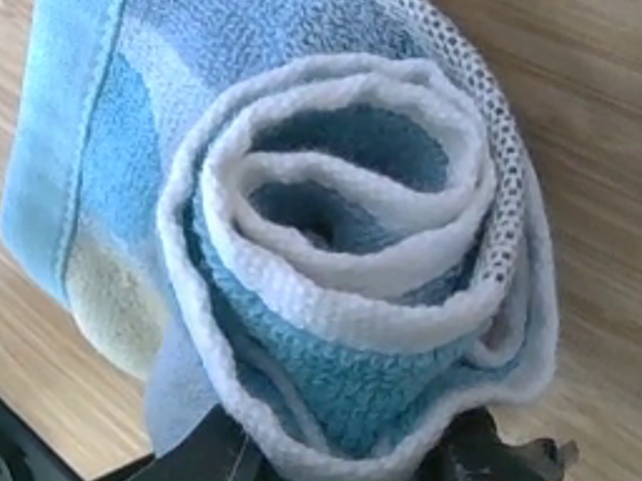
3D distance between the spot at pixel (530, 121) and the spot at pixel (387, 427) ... 4.8 cm
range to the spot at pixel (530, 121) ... 13.5 cm
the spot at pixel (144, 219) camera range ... 17.9 cm
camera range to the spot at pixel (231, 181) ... 11.8 cm
